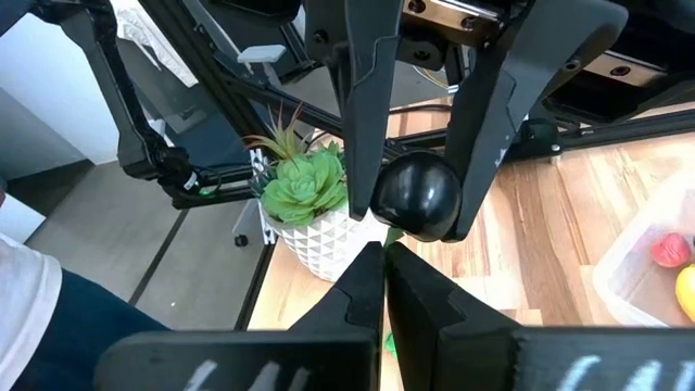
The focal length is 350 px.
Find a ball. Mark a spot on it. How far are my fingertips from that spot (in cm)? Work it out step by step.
Where the fingertips would meet: at (388, 255), depth ≈ 10.9 cm
Ball: at (415, 196), depth ≈ 10.3 cm
Ahead = object depth − fingertip depth = 10.3 − 10.9 = -0.6 cm
Right of the fingertips ≈ 0.7 cm
Down from the fingertips ≈ -1.8 cm
Distance = √(ahead² + right² + down²) = √((-0.6)² + 0.7² + (-1.8)²) = 2.0 cm
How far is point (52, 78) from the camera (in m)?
2.74
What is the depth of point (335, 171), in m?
0.39
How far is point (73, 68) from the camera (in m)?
2.66
